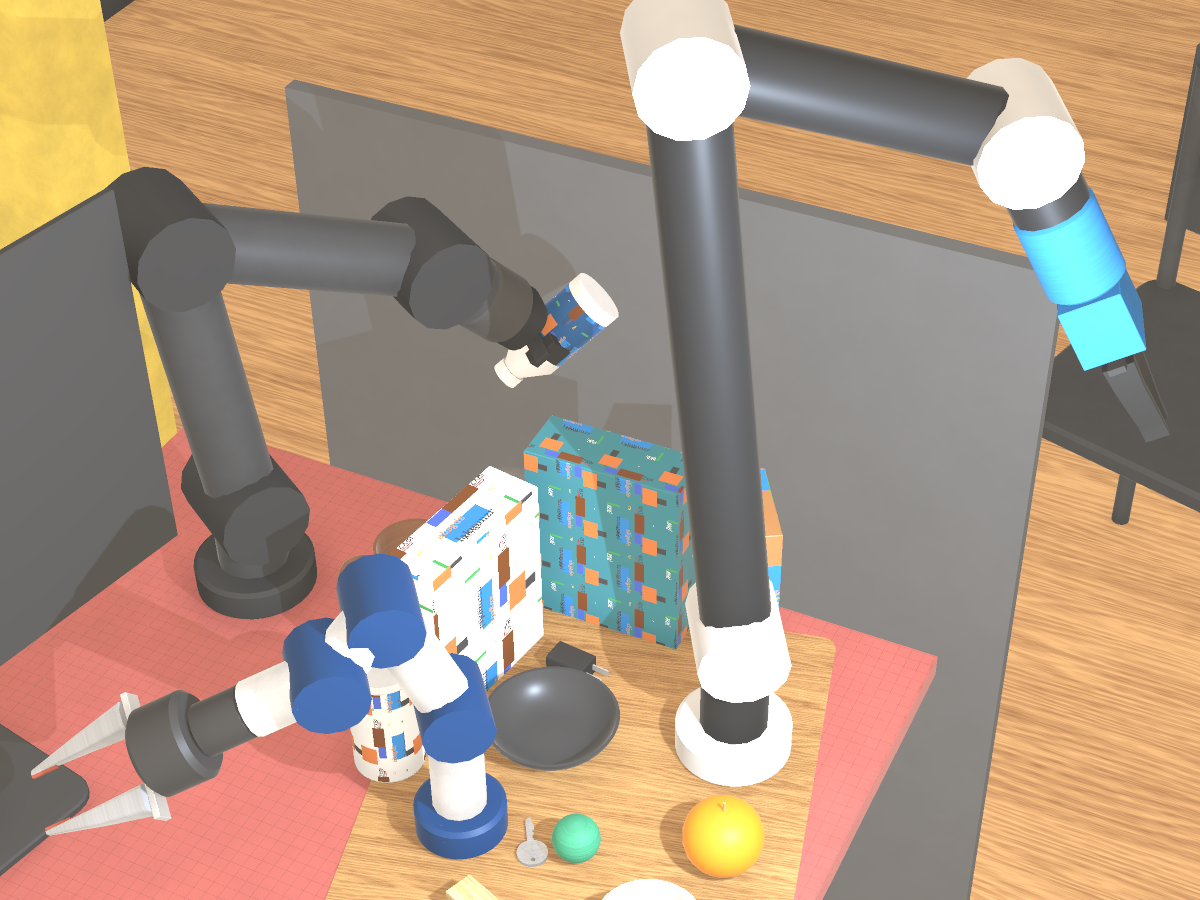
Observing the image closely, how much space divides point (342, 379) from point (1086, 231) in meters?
1.19

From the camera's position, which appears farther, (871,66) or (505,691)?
(505,691)

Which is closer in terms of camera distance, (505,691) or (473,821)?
(473,821)

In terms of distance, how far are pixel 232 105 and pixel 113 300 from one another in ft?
9.01

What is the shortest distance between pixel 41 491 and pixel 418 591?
33.6cm

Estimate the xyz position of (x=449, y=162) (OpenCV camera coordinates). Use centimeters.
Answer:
(-16.5, -31.5, 229.3)

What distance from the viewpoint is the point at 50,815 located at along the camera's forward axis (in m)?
1.87

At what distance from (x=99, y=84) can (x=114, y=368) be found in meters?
1.03

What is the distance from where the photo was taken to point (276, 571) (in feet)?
6.81

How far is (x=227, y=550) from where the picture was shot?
6.574 feet

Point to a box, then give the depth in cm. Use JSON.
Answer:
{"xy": [612, 530], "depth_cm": 197.1}

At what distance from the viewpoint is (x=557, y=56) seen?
15.050 feet

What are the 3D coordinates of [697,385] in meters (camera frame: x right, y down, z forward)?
(0.076, -0.050, 1.631)

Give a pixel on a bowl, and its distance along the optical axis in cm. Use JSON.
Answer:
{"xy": [553, 718], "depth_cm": 195.7}

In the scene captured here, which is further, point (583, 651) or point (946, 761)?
point (946, 761)

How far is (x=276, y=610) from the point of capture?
2.07 metres

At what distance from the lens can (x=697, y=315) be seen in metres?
1.58

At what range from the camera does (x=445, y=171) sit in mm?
2304

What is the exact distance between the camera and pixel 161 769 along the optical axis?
1.66 m
